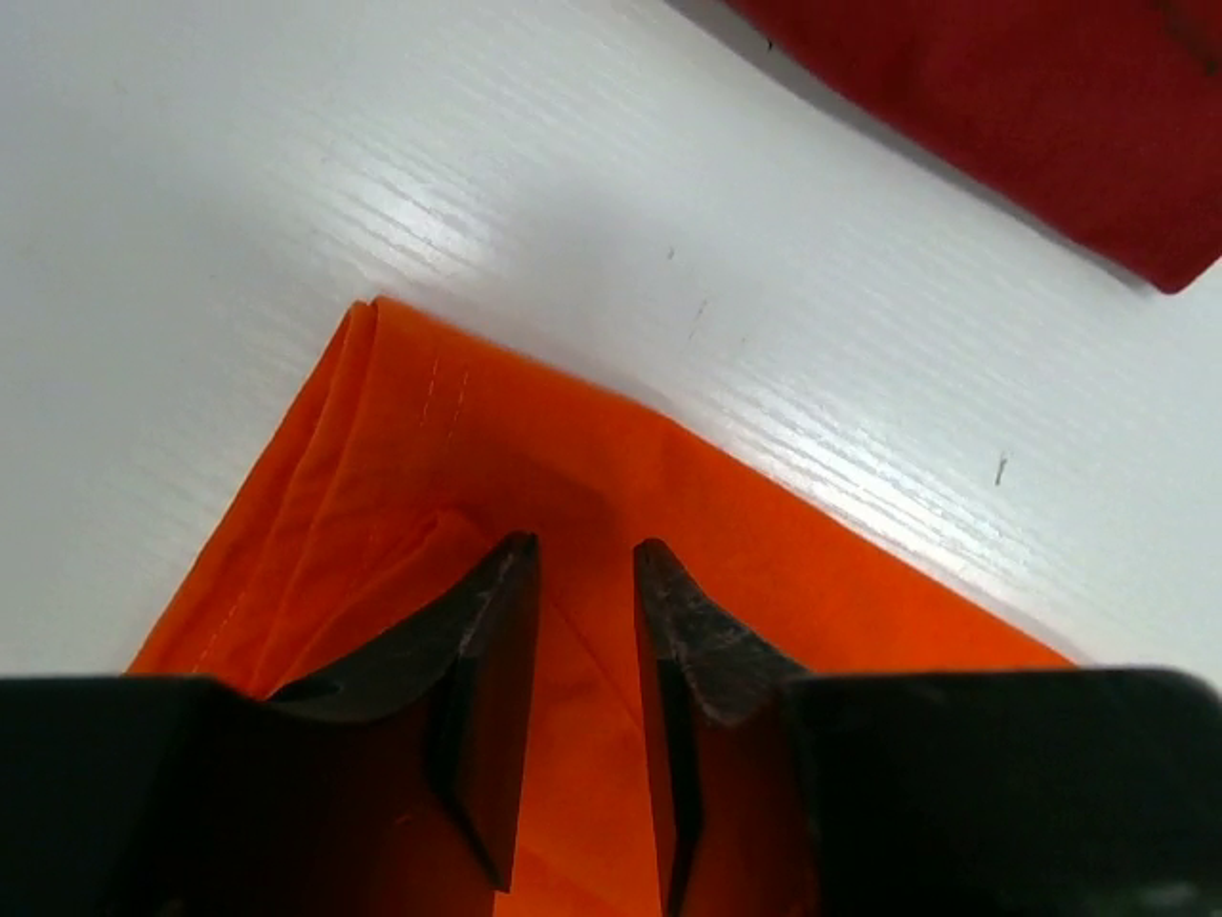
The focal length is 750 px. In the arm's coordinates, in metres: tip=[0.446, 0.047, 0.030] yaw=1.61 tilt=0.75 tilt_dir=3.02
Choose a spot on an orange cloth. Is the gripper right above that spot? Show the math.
Orange cloth: pixel (426, 440)
Where the gripper would land: (580, 534)
Gap right in the picture: about -0.031 m
Gap up in the picture: about 0.022 m
Picture right, in the arm's axes = (cos(yaw), sin(yaw)) = (cos(1.61), sin(1.61)) = (-0.039, 0.999)
Picture up, in the arm's axes = (-sin(yaw), cos(yaw)) = (-0.999, -0.039)
Move = gap right * picture right + gap up * picture up = -0.031 * (-0.039, 0.999) + 0.022 * (-0.999, -0.039) = (-0.021, -0.032) m
Target = tip + move = (0.446, 0.047) + (-0.021, -0.032) = (0.425, 0.015) m
Length of the move = sqrt((-0.021)^2 + (-0.032)^2) = 0.038 m
Lined up (within 0.02 m)? 0.038 >= 0.02, so no
